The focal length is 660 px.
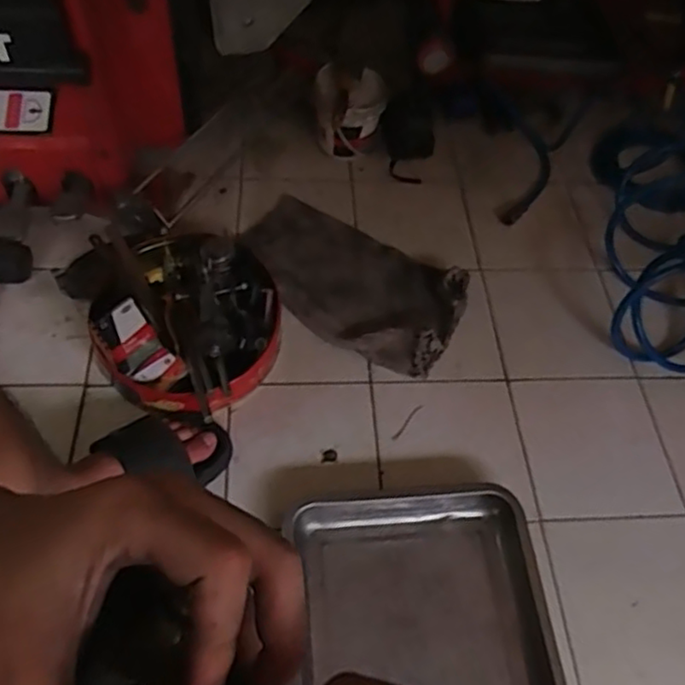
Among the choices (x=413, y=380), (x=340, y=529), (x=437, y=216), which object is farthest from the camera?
(x=437, y=216)

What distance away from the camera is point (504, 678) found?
0.77m

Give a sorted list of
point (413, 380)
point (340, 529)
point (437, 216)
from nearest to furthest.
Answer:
1. point (340, 529)
2. point (413, 380)
3. point (437, 216)

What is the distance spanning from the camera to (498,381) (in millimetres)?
960

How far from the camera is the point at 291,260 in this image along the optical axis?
3.352ft

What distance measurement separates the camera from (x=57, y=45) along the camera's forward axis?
763 millimetres

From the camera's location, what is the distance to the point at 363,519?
2.730 ft

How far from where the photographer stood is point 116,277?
92.1cm

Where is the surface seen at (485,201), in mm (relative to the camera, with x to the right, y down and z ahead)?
(243, -241, 1099)

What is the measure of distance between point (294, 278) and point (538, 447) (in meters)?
0.41

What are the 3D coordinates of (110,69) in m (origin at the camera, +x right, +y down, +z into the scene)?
(-0.354, -0.415, 0.953)

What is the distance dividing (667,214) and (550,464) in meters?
0.55

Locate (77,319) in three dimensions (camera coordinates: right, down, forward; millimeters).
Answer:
(-389, -36, 960)

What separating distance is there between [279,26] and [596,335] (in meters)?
0.69

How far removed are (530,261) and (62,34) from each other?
761mm

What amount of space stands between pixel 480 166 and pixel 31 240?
0.75 m

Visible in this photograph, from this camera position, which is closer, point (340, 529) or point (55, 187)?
point (340, 529)

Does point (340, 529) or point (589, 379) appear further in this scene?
point (589, 379)

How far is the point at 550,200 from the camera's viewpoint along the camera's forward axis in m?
1.15

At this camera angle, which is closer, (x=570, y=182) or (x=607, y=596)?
(x=607, y=596)

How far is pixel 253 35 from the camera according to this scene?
0.99 m

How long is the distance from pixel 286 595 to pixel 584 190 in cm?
109.0

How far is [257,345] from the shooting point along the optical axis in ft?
2.83
